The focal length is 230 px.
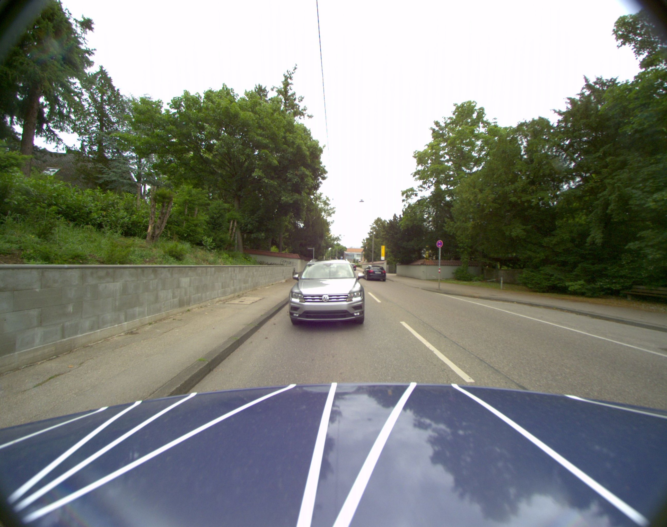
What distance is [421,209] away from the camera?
71.0 feet

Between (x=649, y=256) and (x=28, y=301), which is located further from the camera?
(x=649, y=256)

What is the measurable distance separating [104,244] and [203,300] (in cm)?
302

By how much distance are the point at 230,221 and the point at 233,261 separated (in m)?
2.65

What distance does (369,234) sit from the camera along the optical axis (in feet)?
210

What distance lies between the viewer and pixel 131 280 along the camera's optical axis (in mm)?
4484

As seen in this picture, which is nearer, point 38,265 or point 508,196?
point 38,265

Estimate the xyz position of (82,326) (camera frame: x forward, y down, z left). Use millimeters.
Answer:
(3631, 940, 3903)

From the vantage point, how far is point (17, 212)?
5521 millimetres

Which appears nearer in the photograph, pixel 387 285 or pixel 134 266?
pixel 134 266

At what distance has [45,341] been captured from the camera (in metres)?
3.17

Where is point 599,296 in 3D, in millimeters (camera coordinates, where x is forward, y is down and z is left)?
(10812, 1414, -12203)

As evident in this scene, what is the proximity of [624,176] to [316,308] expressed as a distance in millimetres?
12686

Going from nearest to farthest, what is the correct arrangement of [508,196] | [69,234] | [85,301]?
[85,301] → [69,234] → [508,196]

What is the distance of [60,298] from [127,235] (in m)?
6.69

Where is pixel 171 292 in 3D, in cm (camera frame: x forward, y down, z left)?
(559, 64, 390)

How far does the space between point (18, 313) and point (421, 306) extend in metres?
9.40

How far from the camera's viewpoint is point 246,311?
285 inches

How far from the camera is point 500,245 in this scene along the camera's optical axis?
51.3 ft

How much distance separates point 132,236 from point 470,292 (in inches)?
652

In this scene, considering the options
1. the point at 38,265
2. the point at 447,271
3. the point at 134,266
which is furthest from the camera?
the point at 447,271

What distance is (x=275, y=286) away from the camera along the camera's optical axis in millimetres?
14803

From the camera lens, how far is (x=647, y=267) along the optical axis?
9686mm
